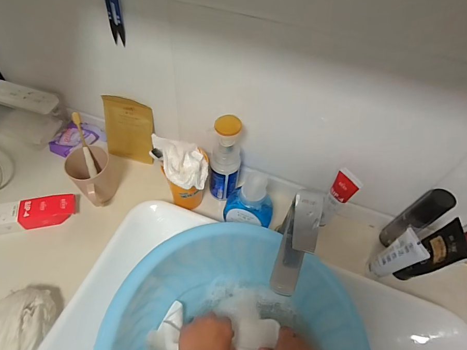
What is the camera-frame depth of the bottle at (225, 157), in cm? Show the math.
Edges: (226, 114), (224, 200)
Actual size parallel to the image plane ≈ 16.1 cm
Size in the image = √((226 − 224)² + (200 − 114)²) = 86 px
Focal length ≈ 300 px
Distance from the camera = focal length × actual size / size in the image = 300 × 16.1 / 86 = 56.2 cm
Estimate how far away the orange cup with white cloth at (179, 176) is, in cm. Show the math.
Edges: (181, 141), (181, 207)
Actual size parallel to the image plane ≈ 12.7 cm
Size in the image = 207 − 141 = 66 px
Distance from the camera = focal length × actual size / size in the image = 300 × 12.7 / 66 = 57.7 cm
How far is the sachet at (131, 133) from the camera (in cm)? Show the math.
Edges: (127, 98), (128, 159)
Actual size parallel to the image plane ≈ 13.2 cm
Size in the image = √((128 − 127)² + (159 − 98)²) = 61 px
Distance from the camera = focal length × actual size / size in the image = 300 × 13.2 / 61 = 64.9 cm
